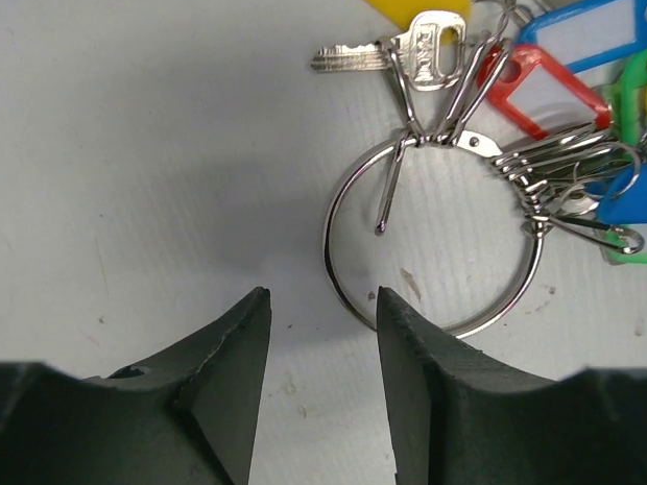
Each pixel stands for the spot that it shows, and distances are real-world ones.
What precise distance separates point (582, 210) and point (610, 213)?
0.044 feet

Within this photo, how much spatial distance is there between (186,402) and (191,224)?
10.6 centimetres

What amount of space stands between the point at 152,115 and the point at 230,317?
0.278 ft

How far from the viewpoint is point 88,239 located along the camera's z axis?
0.159 metres

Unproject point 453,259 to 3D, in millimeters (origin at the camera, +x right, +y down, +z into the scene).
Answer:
(51, 7, 160)

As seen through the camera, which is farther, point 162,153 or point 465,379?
point 162,153

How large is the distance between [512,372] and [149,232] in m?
0.135

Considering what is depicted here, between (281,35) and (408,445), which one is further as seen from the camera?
(281,35)

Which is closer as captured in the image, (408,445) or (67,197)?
(408,445)

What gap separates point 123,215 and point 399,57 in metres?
0.117

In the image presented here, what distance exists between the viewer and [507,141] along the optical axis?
0.493ft

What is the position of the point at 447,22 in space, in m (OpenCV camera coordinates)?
(0.042, -0.074, 0.137)

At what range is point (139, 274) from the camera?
0.162 m

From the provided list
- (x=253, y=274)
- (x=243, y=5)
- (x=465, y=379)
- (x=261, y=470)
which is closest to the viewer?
(x=465, y=379)

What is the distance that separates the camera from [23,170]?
6.00 inches

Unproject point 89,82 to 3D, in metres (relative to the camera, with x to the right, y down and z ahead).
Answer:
(-0.084, -0.057, 0.145)

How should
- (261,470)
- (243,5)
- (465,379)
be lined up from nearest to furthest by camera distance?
(465,379) → (243,5) → (261,470)

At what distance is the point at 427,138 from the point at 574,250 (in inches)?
2.94

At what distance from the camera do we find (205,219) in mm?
157

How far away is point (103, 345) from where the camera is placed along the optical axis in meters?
0.169

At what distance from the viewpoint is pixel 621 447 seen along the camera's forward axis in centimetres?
3.0

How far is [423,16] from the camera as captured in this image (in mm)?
137

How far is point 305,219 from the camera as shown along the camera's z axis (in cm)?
15.7
